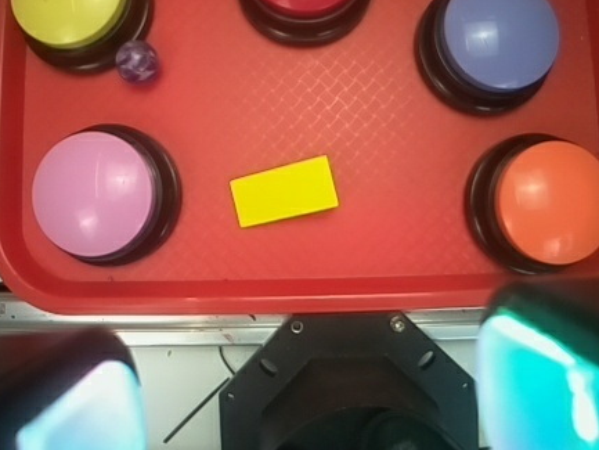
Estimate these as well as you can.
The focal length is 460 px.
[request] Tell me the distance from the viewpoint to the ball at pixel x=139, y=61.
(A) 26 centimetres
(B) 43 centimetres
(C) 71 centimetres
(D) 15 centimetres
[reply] (A) 26 centimetres
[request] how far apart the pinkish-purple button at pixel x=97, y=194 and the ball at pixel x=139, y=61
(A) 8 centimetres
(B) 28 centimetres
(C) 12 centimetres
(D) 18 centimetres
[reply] (A) 8 centimetres
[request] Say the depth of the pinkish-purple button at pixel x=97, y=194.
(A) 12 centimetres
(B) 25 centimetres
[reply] (B) 25 centimetres
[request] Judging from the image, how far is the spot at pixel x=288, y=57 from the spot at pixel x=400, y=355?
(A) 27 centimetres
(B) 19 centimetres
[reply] (B) 19 centimetres
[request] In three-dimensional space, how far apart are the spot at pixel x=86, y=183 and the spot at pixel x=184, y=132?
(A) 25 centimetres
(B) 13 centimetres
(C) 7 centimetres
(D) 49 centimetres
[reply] (C) 7 centimetres
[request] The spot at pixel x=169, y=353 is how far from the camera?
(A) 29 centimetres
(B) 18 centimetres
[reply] (A) 29 centimetres
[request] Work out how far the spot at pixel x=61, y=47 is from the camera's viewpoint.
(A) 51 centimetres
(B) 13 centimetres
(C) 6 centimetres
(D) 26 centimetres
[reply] (D) 26 centimetres
